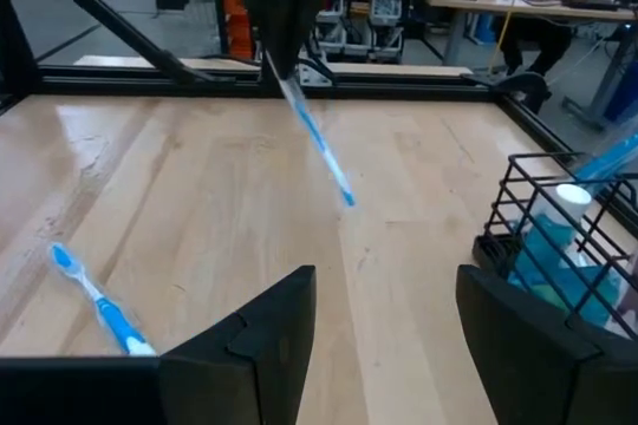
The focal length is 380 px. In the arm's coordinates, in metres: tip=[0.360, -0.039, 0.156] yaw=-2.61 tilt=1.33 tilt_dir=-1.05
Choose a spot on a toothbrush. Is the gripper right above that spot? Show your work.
Toothbrush: pixel (130, 340)
Where the gripper would land: below the image
Error right in the image ≈ -0.145 m
Error up in the image ≈ 0.076 m
Image right, in the arm's axes = (cos(yaw), sin(yaw)) = (cos(-2.61), sin(-2.61)) = (-0.862, -0.507)
Image up, in the arm's axes = (-sin(yaw), cos(yaw)) = (0.507, -0.862)
Move = error right × image right + error up × image up = -0.145 × (-0.862, -0.507) + 0.076 × (0.507, -0.862) = (0.164, 0.008) m
Goal = tip + move = (0.360, -0.039) + (0.164, 0.008) = (0.524, -0.031) m
Distance to move = √(0.164² + 0.008²) = 0.164 m
Lined up (within 0.02 m)? 0.164 ≥ 0.02, so no
